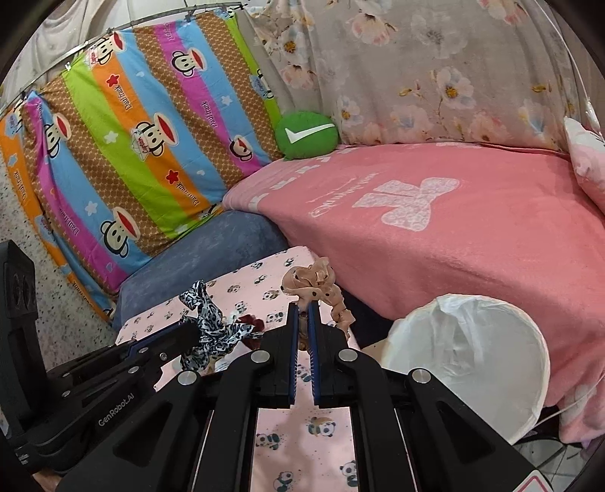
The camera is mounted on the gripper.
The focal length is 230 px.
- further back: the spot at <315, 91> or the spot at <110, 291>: The spot at <315, 91>
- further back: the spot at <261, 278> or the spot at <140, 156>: The spot at <140, 156>
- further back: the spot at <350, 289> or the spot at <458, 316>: The spot at <350, 289>
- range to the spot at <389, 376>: 72 mm
